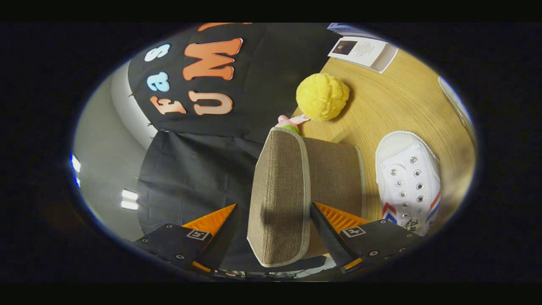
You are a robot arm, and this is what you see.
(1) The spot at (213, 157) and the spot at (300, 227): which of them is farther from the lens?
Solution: the spot at (213, 157)
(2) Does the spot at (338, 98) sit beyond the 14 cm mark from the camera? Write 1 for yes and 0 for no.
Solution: 1
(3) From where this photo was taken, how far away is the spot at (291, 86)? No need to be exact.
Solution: around 67 cm
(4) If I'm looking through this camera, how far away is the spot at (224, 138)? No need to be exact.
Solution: around 119 cm
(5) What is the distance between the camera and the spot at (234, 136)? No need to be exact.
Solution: around 119 cm
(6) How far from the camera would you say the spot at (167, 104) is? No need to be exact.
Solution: around 75 cm
